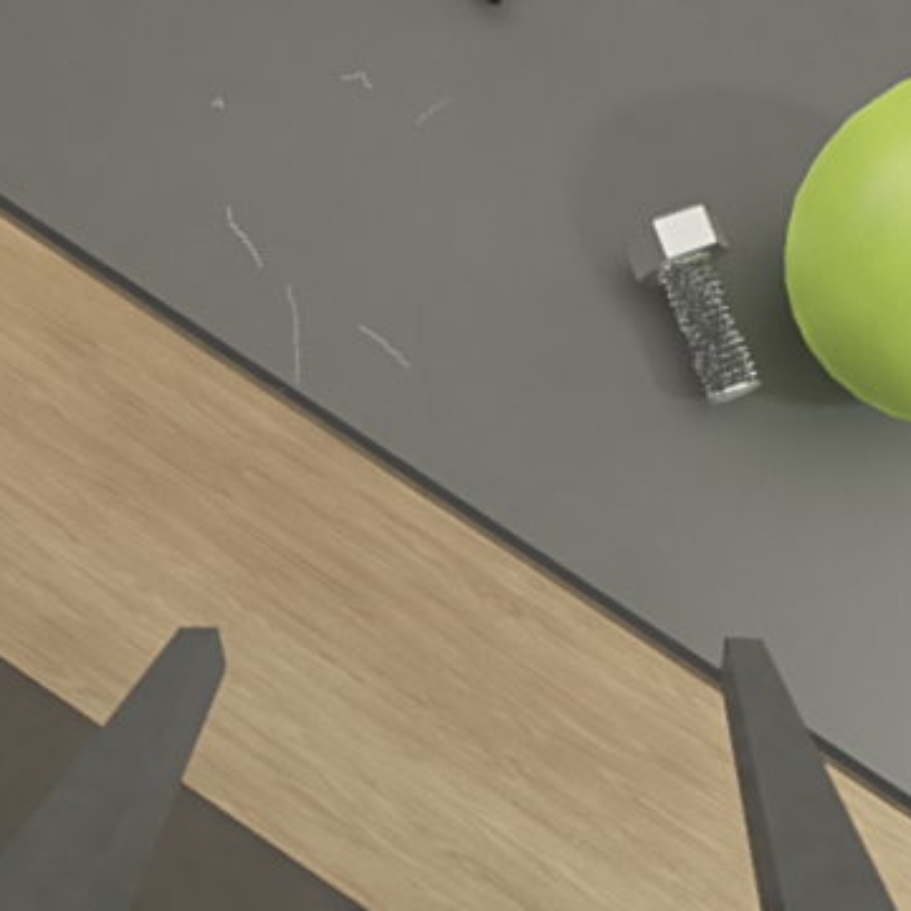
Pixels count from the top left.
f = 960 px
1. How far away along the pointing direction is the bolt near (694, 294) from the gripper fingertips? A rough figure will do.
About 7 centimetres
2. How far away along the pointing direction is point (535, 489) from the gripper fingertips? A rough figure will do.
About 6 centimetres
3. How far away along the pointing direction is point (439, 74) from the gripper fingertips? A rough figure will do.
About 11 centimetres
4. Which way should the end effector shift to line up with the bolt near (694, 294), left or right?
Right
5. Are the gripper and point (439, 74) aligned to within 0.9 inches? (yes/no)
No
